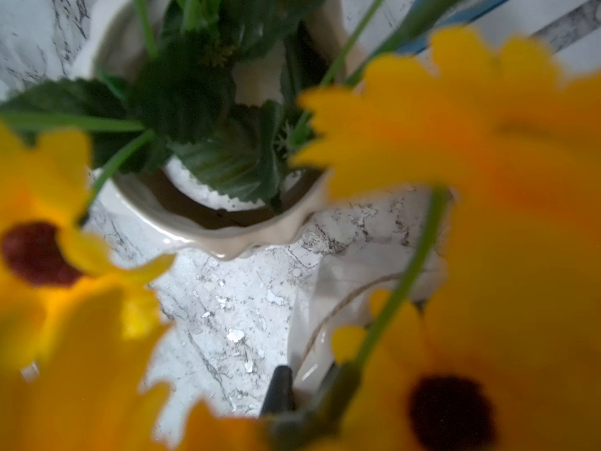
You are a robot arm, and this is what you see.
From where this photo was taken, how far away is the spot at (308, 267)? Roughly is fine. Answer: Looks like 16 cm.
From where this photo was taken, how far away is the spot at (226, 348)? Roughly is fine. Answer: Looks like 16 cm.
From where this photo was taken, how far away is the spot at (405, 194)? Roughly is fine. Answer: Looks like 16 cm.
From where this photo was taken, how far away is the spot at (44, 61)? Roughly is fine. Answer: Looks like 15 cm.
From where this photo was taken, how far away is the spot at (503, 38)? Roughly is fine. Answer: Looks like 14 cm.
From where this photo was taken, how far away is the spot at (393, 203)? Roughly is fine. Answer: Looks like 16 cm.
